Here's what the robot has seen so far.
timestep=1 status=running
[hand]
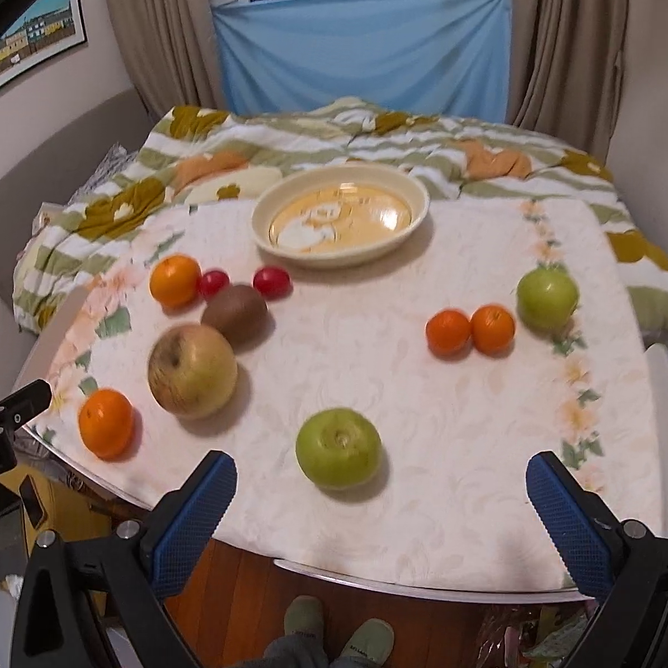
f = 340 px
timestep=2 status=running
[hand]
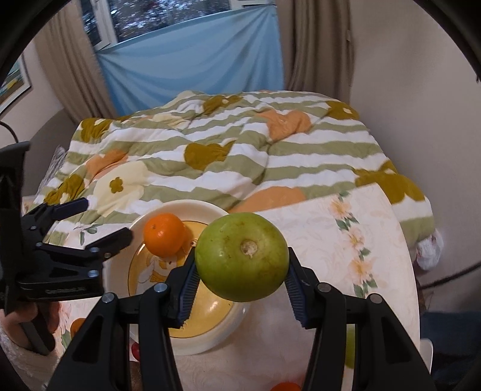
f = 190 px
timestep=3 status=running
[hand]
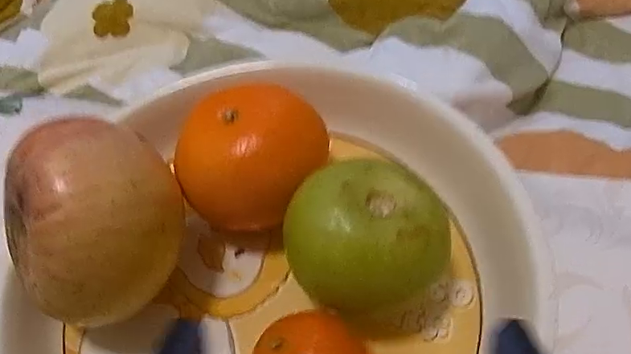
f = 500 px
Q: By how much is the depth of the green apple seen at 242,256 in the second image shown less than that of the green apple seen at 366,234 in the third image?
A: 0.054 metres
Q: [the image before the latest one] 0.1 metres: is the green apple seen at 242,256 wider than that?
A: no
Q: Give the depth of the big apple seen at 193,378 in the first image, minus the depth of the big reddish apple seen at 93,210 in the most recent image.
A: 0.077 metres
